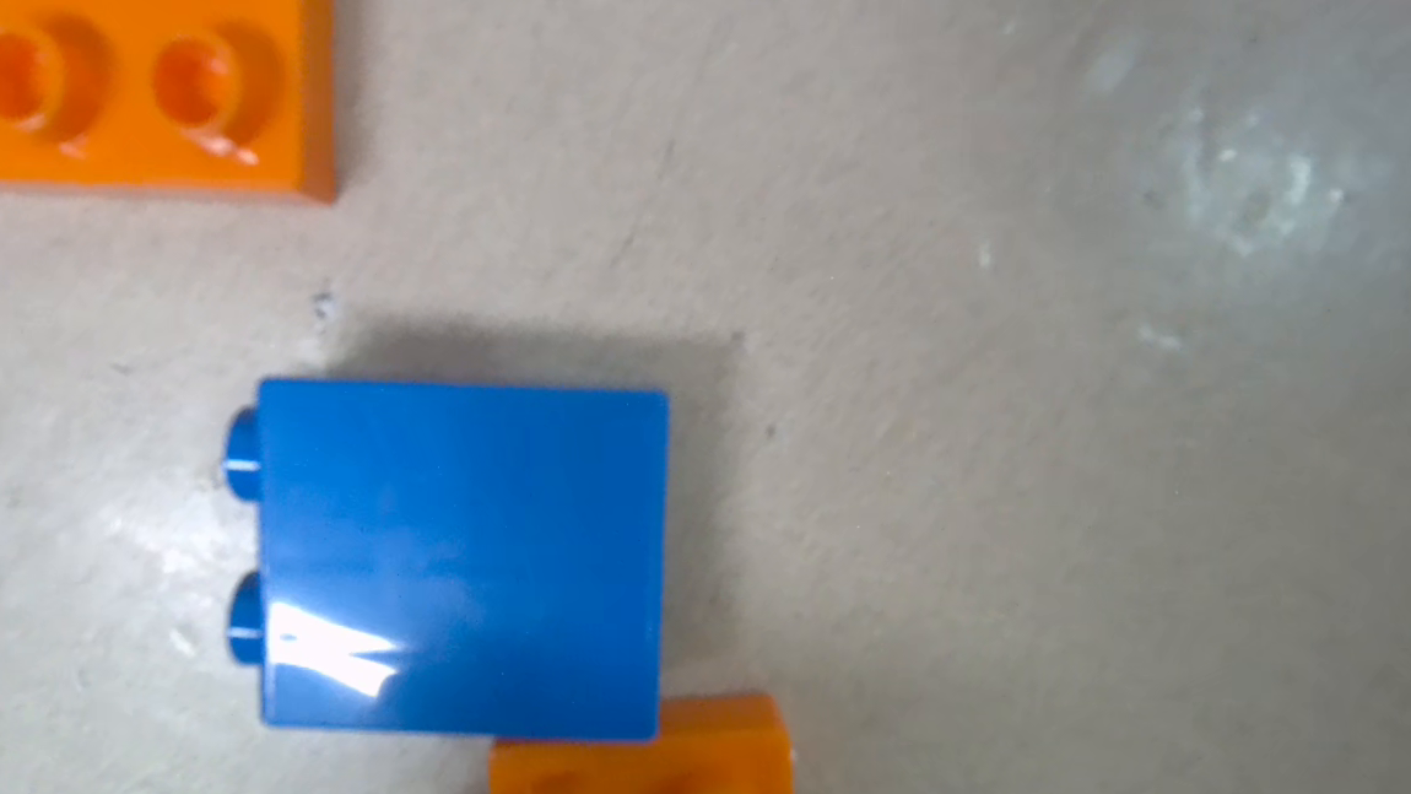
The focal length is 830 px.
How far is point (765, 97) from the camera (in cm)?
8.7
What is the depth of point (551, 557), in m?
0.079
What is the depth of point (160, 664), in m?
0.094
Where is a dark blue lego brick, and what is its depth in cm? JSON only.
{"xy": [450, 597], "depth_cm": 7.9}
